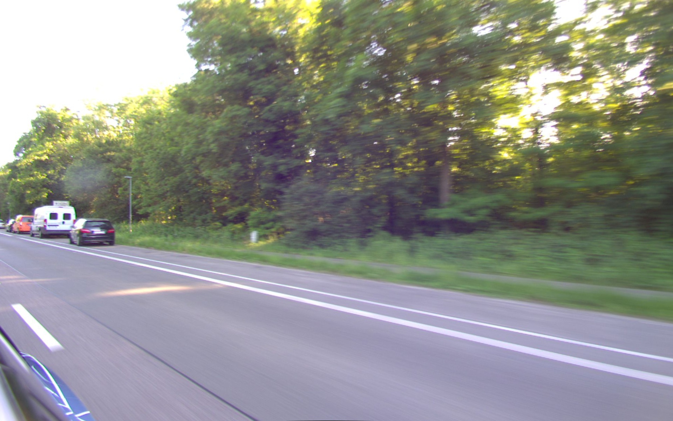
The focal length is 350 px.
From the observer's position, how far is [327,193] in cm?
1665

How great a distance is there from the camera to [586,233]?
514 inches

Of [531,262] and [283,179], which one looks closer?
[531,262]

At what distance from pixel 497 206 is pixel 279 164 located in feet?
36.1

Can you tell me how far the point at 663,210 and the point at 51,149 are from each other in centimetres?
7445

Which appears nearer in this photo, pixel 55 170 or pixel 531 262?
pixel 531 262

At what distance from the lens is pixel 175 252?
55.5 ft

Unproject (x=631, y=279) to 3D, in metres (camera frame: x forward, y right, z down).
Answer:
(8.61, 7.40, 1.68)

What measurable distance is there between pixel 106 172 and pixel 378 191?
33018 mm

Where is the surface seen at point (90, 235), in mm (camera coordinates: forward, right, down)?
(19432, -13372, 1444)

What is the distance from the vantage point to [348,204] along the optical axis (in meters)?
16.0

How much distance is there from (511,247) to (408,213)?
18.9 ft

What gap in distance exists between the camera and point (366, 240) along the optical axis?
16.3 meters

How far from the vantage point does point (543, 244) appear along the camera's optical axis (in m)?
11.7

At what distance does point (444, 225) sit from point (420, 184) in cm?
241

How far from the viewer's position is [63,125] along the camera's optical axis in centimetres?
5982

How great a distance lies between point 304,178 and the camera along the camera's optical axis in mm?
18466

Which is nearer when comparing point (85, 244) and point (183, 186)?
point (85, 244)

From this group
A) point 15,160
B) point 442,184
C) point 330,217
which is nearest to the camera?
point 442,184

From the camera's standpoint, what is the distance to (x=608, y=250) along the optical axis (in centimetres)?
1000

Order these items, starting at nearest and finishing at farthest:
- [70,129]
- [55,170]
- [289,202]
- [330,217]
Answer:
[330,217] < [289,202] < [70,129] < [55,170]

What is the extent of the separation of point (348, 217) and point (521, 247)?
7264 mm

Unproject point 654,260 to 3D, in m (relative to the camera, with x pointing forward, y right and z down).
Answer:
(9.28, 8.58, 1.31)
